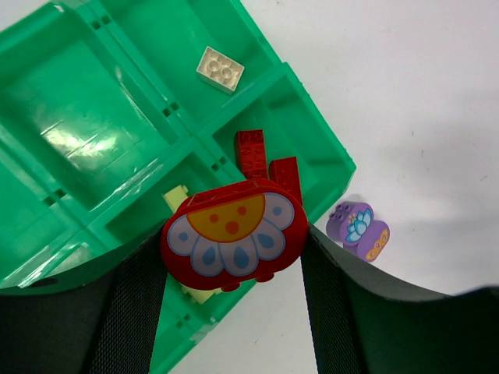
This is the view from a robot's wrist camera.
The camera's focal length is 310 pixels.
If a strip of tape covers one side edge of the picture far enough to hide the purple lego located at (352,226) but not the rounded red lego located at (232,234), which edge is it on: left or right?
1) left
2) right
2) right
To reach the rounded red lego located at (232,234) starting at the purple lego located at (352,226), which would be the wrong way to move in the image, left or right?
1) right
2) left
1) right
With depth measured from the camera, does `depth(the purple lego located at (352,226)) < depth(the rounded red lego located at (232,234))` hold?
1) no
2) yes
1) no
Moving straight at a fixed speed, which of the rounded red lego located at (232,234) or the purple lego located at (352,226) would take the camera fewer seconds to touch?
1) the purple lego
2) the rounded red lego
2) the rounded red lego
